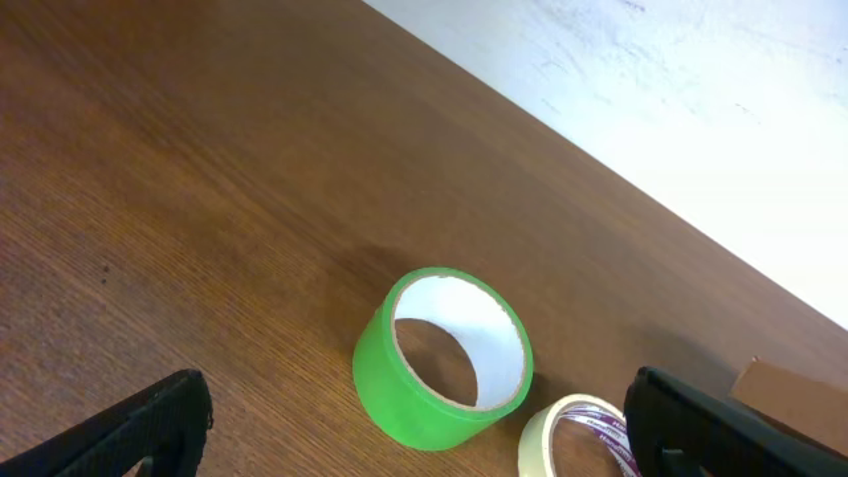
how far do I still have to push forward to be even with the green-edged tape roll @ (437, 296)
15.0 cm
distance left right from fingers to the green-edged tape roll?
right: 0.8 cm
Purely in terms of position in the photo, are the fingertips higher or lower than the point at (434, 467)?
higher
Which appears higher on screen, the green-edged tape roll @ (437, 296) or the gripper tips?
the green-edged tape roll @ (437, 296)
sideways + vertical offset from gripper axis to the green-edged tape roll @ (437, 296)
right: 0.8 cm, down: 7.4 cm
